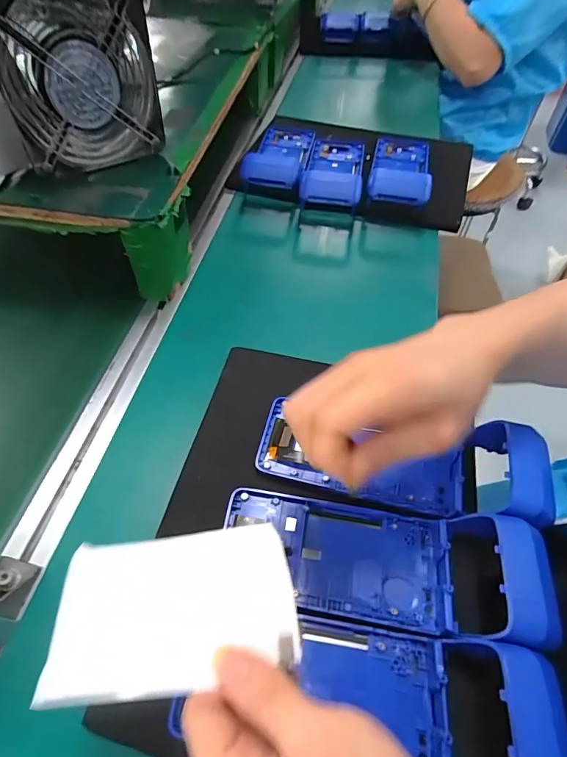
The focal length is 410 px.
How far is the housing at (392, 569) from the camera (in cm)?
29.6
